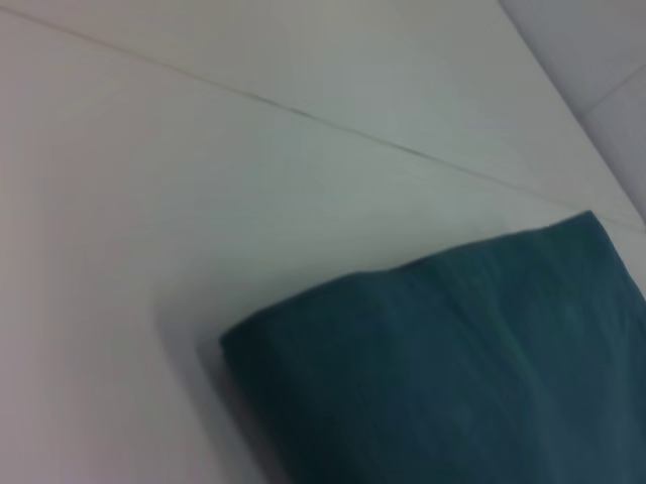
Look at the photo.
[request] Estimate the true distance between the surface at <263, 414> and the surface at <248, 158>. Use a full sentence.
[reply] From the surface at <263, 414> to the surface at <248, 158> it is 0.142 metres.
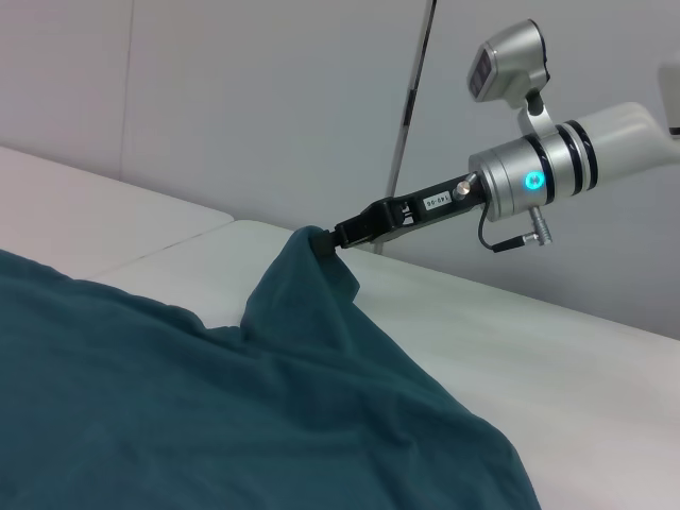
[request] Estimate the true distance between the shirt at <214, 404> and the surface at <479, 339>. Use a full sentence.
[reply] From the shirt at <214, 404> to the surface at <479, 339> it is 0.290 metres.
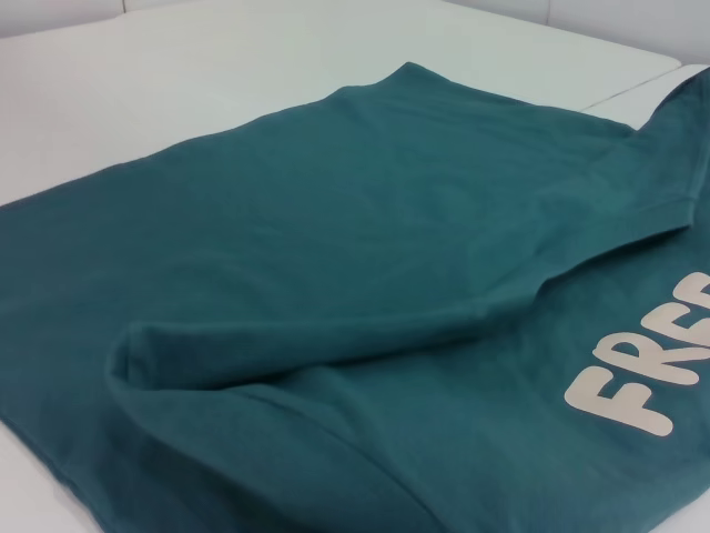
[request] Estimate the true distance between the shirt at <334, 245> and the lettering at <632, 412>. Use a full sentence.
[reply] From the shirt at <334, 245> to the lettering at <632, 412> it is 0.195 metres.
